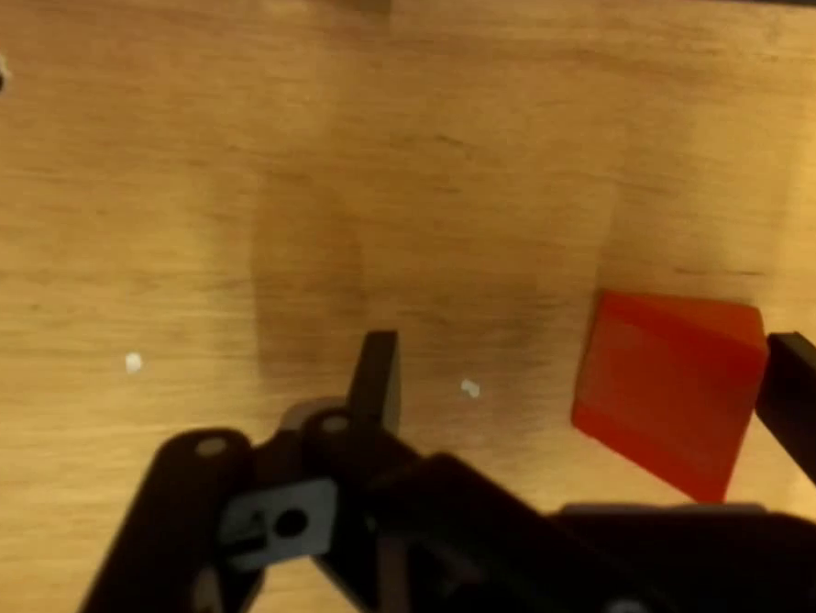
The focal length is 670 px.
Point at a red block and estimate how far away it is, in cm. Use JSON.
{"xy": [672, 364], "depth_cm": 16.2}
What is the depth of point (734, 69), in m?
0.164
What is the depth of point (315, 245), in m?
0.160
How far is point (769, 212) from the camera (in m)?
0.177
